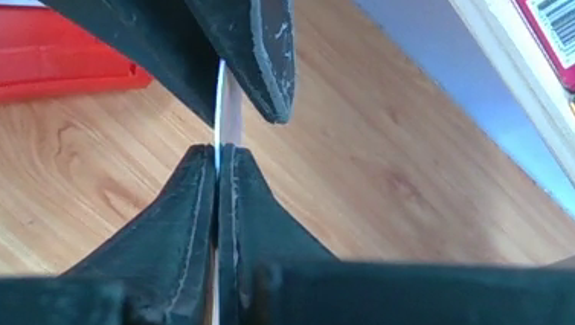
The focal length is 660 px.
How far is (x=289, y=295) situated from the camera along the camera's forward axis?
0.035 metres

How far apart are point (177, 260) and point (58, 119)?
0.321 meters

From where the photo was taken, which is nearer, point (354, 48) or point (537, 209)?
point (354, 48)

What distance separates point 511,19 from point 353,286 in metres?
0.288

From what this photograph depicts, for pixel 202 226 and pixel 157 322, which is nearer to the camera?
pixel 157 322

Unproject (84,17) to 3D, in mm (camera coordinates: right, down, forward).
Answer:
(-43, -30, 132)

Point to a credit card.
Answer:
(218, 125)

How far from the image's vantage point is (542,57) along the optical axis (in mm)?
298

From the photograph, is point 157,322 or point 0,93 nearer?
point 157,322

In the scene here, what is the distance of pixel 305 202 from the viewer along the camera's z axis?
0.480m

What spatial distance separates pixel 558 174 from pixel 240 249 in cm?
66.0

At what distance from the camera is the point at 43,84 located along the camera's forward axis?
1.126 feet

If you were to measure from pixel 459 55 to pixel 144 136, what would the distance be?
35.8cm

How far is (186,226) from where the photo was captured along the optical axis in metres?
0.098

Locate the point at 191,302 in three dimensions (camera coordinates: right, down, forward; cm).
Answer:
(-1.0, 1.5, 7.0)

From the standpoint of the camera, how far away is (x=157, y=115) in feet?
1.402

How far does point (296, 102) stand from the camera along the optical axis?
20.51 inches

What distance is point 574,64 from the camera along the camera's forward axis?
29.0cm
